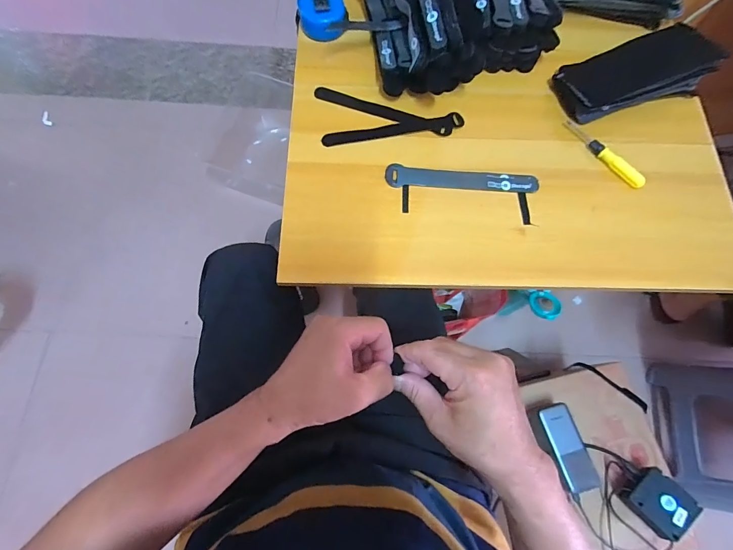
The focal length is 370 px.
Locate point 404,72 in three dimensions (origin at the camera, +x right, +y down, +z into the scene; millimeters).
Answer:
(51, -270, 491)

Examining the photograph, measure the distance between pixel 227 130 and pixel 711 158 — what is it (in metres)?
1.05

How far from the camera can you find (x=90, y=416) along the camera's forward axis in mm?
892

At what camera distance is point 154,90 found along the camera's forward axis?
3.618 ft

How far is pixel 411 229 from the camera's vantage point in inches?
18.72

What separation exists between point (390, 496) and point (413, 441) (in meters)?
0.10

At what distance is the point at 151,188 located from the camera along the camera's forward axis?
1.04 metres

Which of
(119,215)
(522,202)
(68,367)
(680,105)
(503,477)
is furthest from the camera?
(119,215)

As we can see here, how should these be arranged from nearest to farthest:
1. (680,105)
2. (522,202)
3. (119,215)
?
(522,202)
(680,105)
(119,215)

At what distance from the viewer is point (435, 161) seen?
0.49 meters

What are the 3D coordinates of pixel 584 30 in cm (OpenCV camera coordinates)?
(34.4, -38.7, 58.3)

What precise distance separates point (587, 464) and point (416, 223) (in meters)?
0.48

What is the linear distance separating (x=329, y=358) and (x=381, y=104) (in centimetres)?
39.5

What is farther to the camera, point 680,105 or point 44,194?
point 44,194

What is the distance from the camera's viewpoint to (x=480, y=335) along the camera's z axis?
1003mm

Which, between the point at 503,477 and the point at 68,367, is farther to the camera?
the point at 68,367

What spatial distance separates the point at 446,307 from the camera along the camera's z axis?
936 mm

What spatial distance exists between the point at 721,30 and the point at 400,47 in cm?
81.4

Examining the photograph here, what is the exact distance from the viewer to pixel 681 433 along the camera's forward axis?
802 millimetres

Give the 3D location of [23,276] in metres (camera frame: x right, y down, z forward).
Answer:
(-0.838, 0.004, 0.899)

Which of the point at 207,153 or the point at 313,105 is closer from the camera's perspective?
the point at 313,105

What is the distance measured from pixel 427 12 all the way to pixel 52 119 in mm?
1181

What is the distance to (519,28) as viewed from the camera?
0.49m
